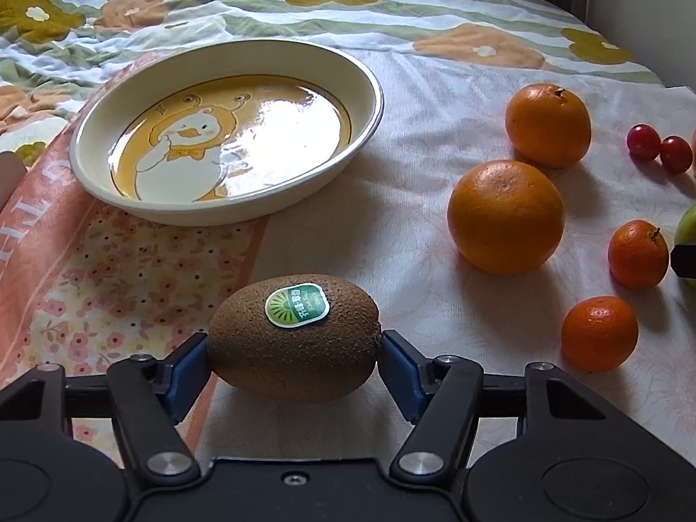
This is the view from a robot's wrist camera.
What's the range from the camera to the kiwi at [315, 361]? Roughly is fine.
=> Around 0.13 m.
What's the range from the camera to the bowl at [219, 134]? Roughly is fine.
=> Around 0.27 m.
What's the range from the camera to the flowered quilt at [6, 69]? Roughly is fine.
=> Around 0.81 m.
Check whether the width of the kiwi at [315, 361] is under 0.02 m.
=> Nope.
